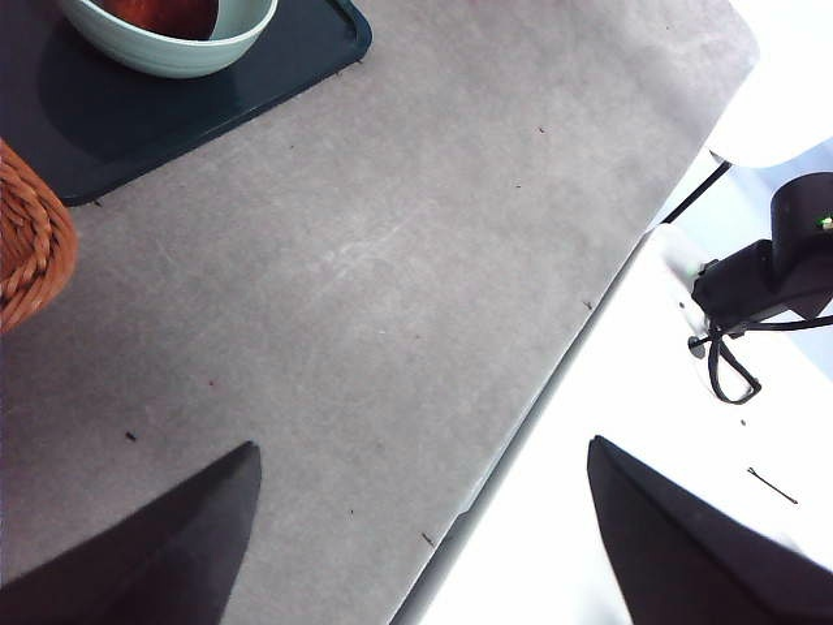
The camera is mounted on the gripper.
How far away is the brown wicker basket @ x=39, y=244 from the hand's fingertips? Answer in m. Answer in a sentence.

From the fingertips, the distance to the brown wicker basket @ x=39, y=244 comes to 0.189m.

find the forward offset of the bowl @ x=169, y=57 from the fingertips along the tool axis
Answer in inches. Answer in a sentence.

The forward offset of the bowl @ x=169, y=57 from the gripper's fingertips along the tool axis is 9.1in.

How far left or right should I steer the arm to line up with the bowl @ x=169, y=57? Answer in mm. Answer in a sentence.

Compared with the fingertips, the bowl @ x=169, y=57 sits off to the side by 134mm left.

